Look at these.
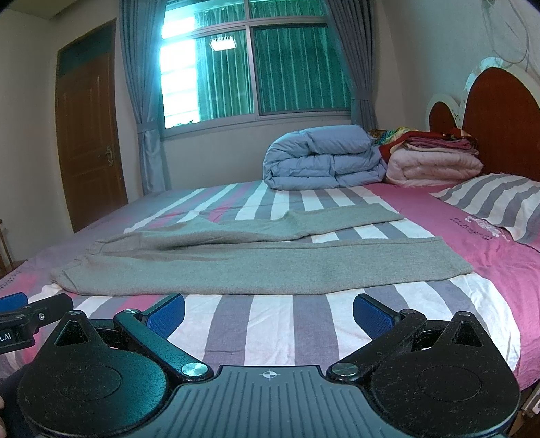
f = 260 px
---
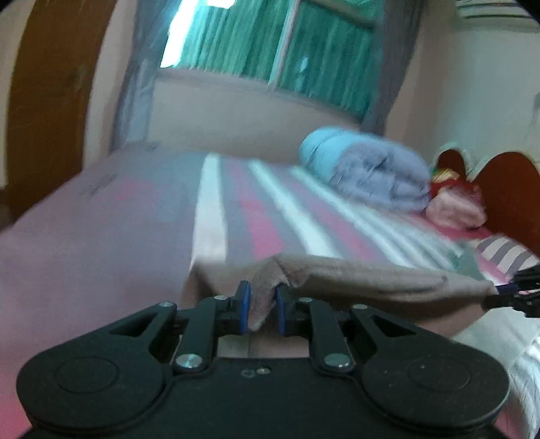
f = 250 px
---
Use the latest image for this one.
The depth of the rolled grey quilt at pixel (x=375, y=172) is 3.1 ft.
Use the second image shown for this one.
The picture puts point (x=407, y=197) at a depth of 3.3 ft.
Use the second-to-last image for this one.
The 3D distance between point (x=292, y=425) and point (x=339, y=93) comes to 7.3 ft.
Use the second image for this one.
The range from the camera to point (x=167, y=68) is 4.2 ft.
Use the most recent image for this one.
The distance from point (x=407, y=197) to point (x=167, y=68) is 5.1 ft.
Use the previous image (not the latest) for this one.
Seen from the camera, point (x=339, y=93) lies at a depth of 6.2 ft.
